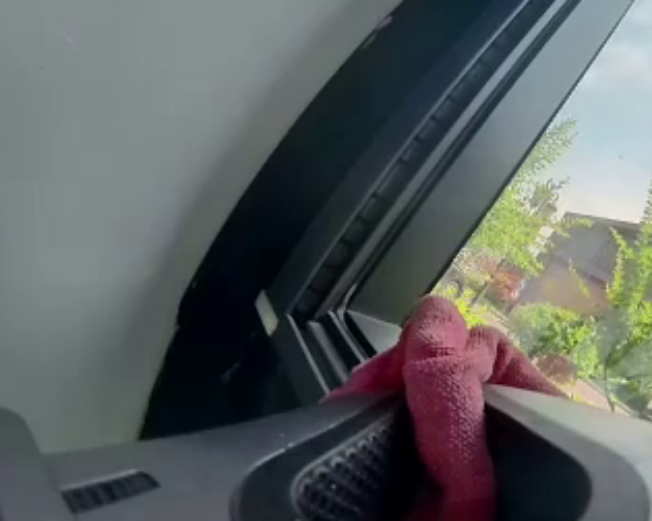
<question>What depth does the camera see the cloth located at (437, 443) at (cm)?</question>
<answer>8</answer>
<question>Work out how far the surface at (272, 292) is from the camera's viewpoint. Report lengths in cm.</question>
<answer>18</answer>
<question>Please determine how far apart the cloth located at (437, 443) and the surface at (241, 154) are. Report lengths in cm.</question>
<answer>15</answer>
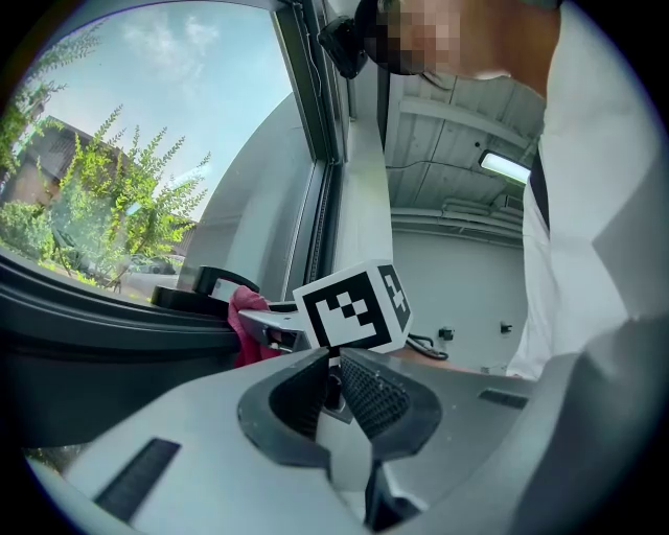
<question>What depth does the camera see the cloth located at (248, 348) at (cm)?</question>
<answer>17</answer>
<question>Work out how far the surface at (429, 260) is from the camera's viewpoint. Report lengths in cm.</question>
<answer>215</answer>
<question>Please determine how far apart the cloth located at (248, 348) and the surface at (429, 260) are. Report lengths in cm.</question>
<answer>254</answer>
